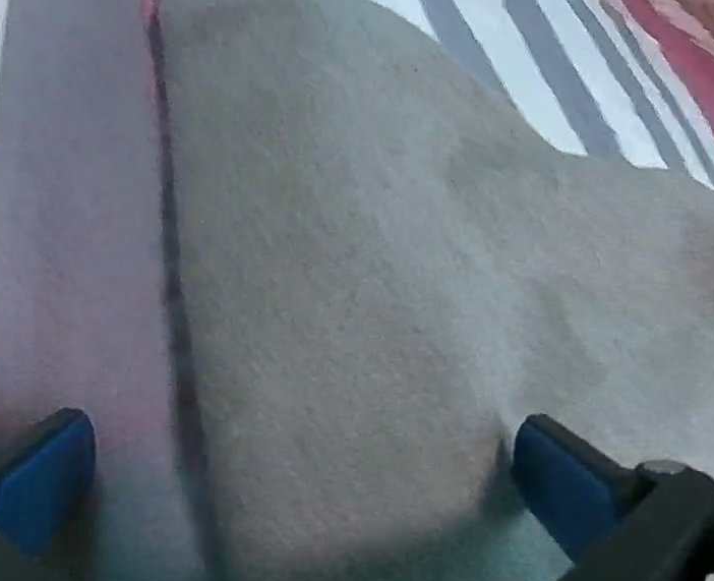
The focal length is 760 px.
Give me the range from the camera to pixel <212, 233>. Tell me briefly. From the lens, pixel <212, 233> is about 15.4 centimeters away.
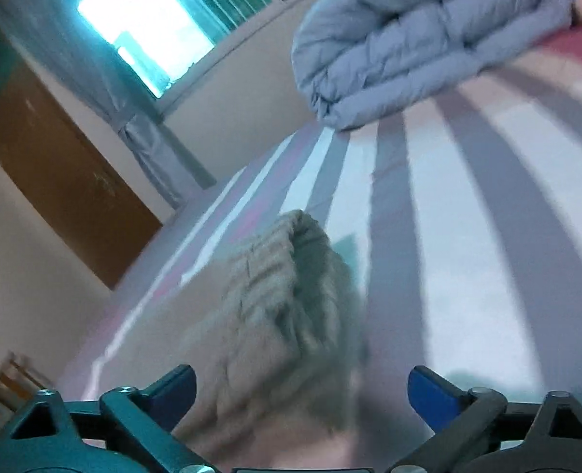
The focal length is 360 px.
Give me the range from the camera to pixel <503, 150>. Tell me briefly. From the lens, pixel <503, 150> is about 28.9 centimeters away.
